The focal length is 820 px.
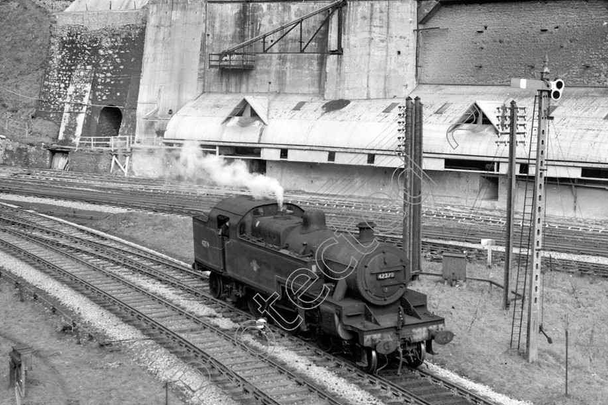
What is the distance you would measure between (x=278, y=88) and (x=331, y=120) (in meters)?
6.63

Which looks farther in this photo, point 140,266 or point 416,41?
point 416,41

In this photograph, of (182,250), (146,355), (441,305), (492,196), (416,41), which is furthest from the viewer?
(416,41)

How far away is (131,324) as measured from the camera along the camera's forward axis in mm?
20255

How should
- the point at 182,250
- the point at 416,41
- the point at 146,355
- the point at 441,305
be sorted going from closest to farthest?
the point at 146,355 < the point at 441,305 < the point at 182,250 < the point at 416,41

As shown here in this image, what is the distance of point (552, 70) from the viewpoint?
1713 inches

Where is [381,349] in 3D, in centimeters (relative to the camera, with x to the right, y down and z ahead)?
(155, 295, 1641)

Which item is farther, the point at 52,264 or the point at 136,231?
the point at 136,231

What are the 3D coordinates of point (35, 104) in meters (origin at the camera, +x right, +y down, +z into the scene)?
(-18.40, -6.71, 55.59)

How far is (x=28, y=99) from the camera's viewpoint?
55.6 metres

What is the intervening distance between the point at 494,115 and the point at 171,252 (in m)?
18.6

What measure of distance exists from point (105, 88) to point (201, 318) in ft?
123

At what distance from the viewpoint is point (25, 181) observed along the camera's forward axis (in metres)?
44.1

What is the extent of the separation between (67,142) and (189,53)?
9.92 m

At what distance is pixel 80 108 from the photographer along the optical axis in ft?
180

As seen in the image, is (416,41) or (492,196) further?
(416,41)

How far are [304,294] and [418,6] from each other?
3177 centimetres

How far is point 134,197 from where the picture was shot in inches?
1574

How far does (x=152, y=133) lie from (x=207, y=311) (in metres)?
31.5

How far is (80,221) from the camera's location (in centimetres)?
3503

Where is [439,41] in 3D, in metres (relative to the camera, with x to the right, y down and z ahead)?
(7.74, -9.23, 46.40)

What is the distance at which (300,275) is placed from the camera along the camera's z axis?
58.7ft

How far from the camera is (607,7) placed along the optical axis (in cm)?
4095
